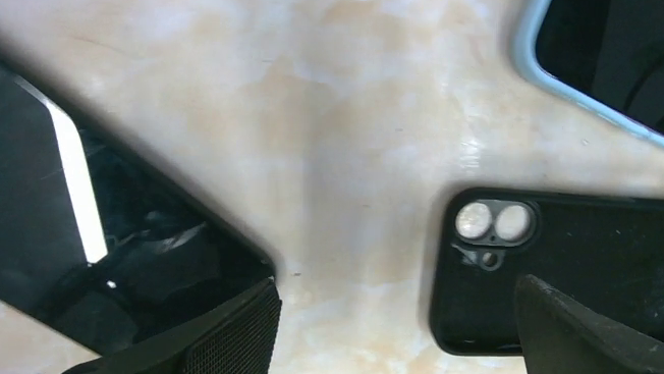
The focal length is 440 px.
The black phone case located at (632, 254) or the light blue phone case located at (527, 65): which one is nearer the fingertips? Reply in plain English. If you compare the black phone case located at (632, 254) and the light blue phone case located at (527, 65), the one nearest the gripper jaws is the light blue phone case.
